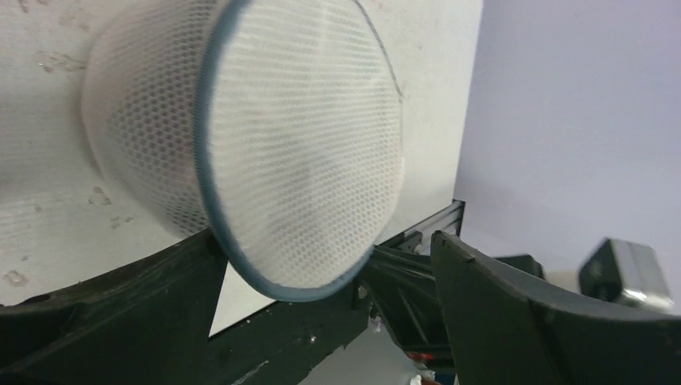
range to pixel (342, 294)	47 cm
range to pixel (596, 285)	21 cm
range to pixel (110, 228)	23 cm
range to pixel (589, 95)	59 cm
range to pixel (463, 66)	61 cm
